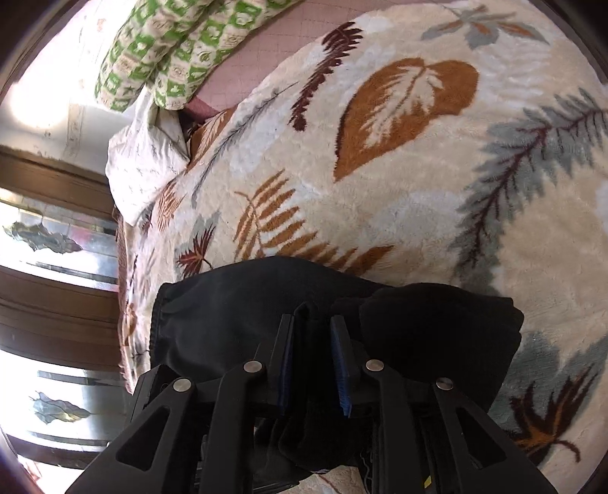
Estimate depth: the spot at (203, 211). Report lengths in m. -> 0.319
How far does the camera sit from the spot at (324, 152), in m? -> 0.193
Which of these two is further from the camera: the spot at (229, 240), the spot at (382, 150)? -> spot at (229, 240)
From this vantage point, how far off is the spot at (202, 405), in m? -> 0.064
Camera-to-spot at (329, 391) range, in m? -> 0.107
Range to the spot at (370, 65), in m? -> 0.180
